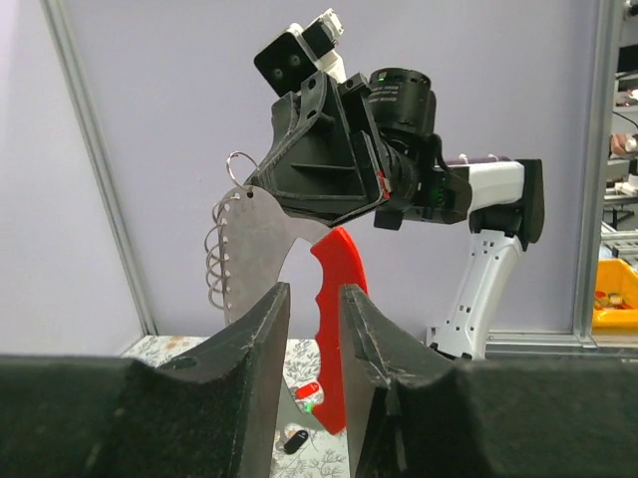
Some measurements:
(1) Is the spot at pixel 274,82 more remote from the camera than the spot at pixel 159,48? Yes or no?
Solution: No.
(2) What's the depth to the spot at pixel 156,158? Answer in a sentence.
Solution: The spot at pixel 156,158 sits about 89.1 cm away.
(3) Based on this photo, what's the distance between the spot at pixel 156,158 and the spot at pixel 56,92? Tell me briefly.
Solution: About 23.8 cm, straight-line.
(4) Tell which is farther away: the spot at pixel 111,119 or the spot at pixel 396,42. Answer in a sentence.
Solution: That's the spot at pixel 111,119.
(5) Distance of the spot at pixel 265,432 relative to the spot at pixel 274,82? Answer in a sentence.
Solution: They're about 27.1 cm apart.
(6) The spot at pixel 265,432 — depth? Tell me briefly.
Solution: Roughly 8.9 cm from the viewpoint.
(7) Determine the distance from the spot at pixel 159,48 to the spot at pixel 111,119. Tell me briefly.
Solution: Roughly 21.1 cm in a straight line.
